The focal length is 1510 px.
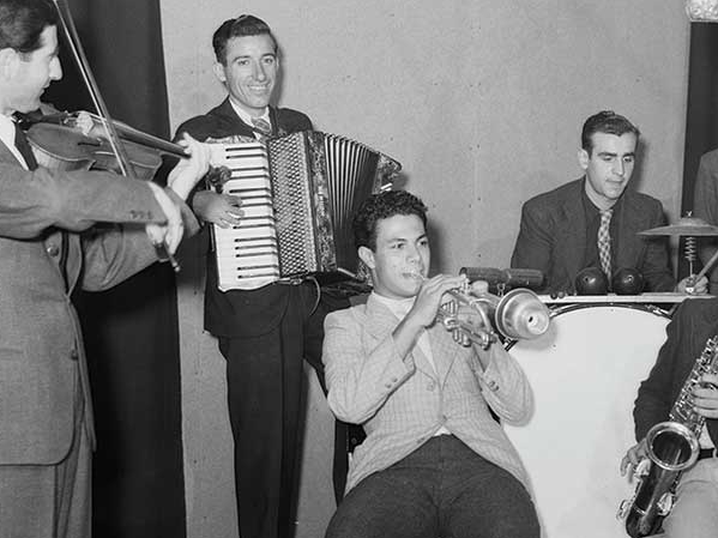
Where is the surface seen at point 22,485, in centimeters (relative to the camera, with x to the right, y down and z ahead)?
(-62, 40, 280)

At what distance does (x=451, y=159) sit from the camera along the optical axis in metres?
5.81

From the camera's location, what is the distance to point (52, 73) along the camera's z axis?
9.64ft

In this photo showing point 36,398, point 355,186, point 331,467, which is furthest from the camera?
point 331,467

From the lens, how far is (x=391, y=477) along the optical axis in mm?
3536

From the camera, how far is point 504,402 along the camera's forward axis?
366cm

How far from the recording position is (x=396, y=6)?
220 inches

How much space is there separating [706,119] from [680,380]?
3.14 meters

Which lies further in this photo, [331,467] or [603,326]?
[331,467]

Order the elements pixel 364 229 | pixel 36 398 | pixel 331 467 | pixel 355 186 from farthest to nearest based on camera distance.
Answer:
pixel 331 467 > pixel 355 186 > pixel 364 229 > pixel 36 398

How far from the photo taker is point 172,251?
295 centimetres

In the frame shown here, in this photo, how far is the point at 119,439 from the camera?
4.80 metres

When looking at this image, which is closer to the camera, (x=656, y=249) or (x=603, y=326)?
(x=603, y=326)

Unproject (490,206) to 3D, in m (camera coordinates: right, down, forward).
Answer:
(0.52, -0.25, 5.96)

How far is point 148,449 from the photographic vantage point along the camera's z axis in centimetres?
486

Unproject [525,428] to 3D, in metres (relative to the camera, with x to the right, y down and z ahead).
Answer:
(0.43, 0.42, 3.91)

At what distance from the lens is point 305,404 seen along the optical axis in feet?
16.9

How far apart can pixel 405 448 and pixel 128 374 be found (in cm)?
146

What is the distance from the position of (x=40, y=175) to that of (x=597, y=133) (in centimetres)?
275

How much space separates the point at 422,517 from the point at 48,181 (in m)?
1.24

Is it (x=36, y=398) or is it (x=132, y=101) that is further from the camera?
(x=132, y=101)

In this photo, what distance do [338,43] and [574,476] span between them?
2.12 metres

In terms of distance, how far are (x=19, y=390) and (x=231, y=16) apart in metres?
2.55
